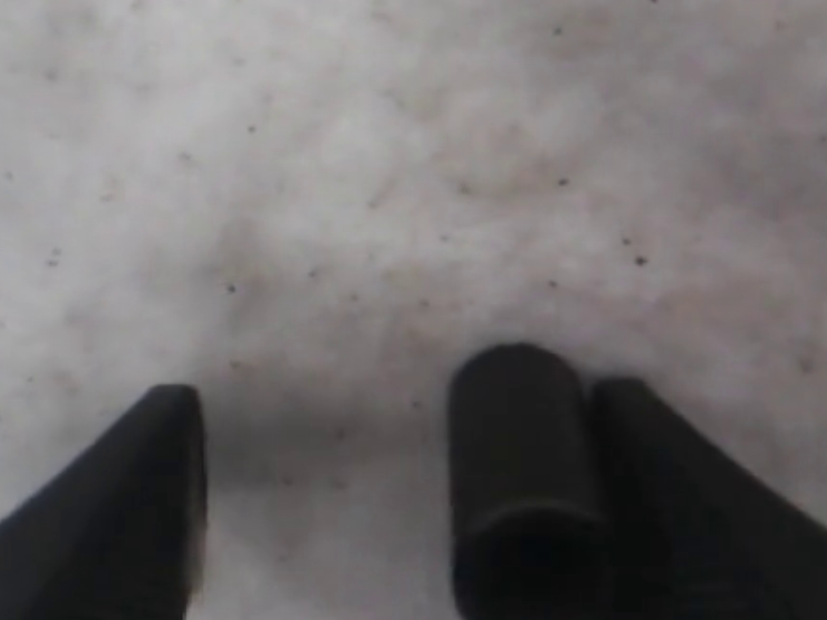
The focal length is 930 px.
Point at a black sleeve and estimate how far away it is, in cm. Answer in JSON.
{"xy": [529, 514], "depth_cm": 8.8}
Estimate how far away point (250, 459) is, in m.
0.12
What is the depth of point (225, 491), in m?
0.12
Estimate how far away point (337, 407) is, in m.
0.12
